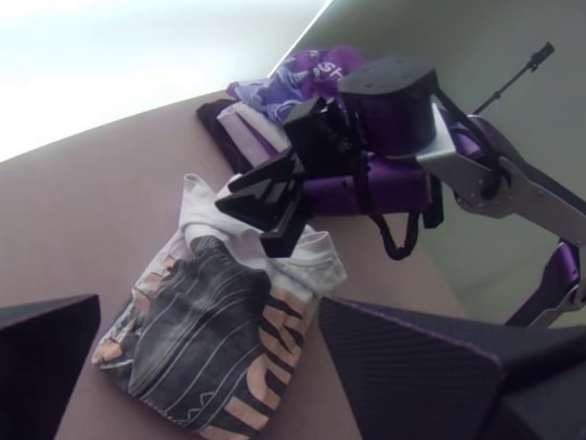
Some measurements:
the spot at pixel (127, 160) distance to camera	0.434m
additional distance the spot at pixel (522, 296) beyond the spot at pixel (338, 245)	0.929m
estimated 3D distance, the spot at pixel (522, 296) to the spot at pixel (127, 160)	1.804m
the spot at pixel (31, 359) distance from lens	0.060m
